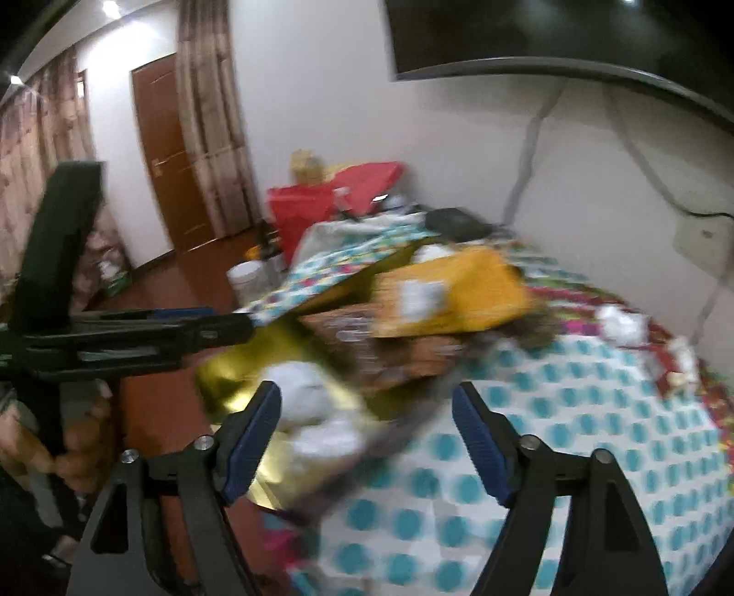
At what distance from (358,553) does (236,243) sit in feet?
8.387

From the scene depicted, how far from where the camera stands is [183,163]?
6.276 ft

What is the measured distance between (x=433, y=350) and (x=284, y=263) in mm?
456

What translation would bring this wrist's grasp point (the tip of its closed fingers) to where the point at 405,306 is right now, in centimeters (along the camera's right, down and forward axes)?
(2.9, -4.1, 8.9)

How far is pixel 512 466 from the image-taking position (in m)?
0.063

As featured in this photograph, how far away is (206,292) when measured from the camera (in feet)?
5.416

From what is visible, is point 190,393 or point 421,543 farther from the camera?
point 190,393

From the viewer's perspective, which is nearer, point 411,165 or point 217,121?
point 411,165

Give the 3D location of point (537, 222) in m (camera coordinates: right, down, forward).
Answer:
(0.292, -0.152, 0.399)

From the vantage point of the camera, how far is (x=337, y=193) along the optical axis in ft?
1.569

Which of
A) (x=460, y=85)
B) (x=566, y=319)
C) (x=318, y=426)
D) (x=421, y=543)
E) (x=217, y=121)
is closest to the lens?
(x=421, y=543)

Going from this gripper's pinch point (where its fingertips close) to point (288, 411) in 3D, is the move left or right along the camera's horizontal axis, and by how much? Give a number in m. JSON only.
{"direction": "left", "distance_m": 0.057}

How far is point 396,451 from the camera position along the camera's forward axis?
0.650 feet

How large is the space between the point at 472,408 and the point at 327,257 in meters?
0.419

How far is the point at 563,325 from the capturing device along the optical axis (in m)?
0.279

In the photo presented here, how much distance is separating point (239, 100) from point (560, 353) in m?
2.797

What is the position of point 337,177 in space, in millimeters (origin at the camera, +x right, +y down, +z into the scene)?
(-73, -348, 673)

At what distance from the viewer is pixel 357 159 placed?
2.551 feet

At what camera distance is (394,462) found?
19.0 cm

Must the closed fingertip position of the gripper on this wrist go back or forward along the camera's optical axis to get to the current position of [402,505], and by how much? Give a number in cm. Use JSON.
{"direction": "forward", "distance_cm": 3.3}

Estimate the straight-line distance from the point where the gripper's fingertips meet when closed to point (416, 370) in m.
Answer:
0.082

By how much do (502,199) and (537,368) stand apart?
341mm

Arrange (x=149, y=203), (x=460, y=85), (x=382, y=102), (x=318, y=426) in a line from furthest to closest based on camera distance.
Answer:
(x=149, y=203), (x=382, y=102), (x=460, y=85), (x=318, y=426)

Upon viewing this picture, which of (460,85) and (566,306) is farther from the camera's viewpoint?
(460,85)

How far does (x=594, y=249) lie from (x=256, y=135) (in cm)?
219.4

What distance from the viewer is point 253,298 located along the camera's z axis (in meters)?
0.594

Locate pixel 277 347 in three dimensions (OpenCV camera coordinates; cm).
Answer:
(-8.7, 3.5, 26.8)
